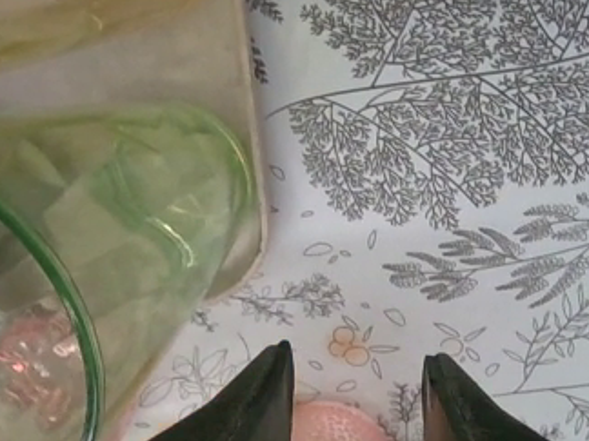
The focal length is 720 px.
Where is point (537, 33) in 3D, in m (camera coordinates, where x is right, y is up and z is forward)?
(0.078, 0.060, 0.227)

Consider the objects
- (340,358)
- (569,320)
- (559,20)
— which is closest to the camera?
(559,20)

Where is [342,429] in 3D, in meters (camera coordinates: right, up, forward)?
(0.018, -0.078, 0.261)

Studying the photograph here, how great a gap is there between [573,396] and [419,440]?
64 millimetres

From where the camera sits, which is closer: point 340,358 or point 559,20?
point 559,20

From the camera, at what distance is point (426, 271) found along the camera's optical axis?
0.258 meters

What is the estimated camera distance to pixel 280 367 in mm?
133

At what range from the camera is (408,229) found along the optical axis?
0.837 feet

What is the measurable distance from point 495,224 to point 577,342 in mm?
54

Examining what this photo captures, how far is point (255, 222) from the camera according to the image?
10.43 inches

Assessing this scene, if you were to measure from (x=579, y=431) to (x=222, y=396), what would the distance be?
19.6cm

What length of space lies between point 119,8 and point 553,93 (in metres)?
0.146

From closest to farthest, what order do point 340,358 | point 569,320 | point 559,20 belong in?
point 559,20, point 569,320, point 340,358

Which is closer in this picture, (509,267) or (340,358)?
(509,267)

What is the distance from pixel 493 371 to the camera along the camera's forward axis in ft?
0.859

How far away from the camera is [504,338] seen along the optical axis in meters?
0.257

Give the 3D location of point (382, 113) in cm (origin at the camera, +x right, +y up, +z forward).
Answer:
(3.0, 3.6, 24.6)

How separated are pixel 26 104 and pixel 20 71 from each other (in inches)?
0.46

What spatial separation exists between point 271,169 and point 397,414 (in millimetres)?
108

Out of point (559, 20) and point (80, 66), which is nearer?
point (559, 20)

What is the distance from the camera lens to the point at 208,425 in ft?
0.328

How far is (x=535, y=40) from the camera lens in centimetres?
22.7

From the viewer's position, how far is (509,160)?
239mm
